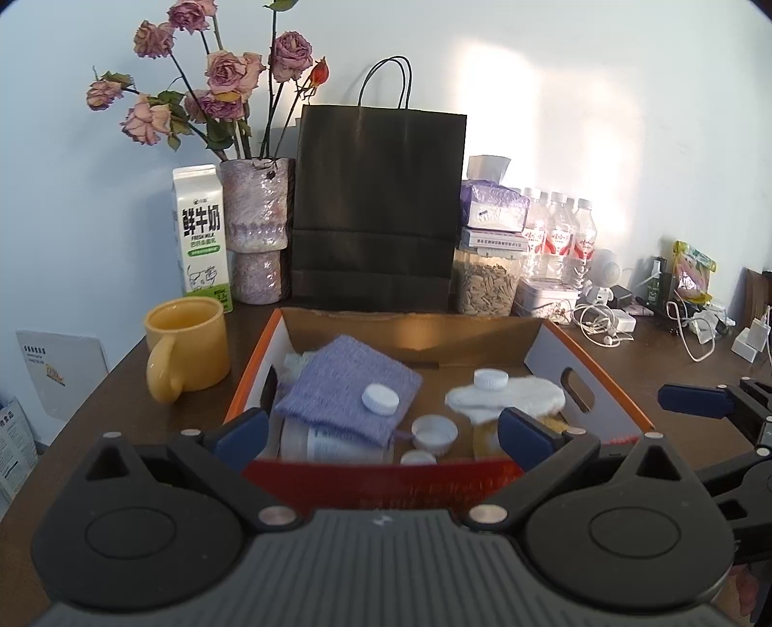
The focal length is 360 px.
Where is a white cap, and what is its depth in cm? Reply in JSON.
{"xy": [379, 399], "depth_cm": 27.8}
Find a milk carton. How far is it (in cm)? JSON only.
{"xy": [199, 225], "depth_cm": 45.9}
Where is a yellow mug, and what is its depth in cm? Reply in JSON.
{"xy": [186, 329], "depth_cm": 32.0}
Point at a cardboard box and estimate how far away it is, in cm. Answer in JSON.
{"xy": [443, 347], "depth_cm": 42.6}
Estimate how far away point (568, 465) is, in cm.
7.4
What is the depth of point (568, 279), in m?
0.659
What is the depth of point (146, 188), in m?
0.574
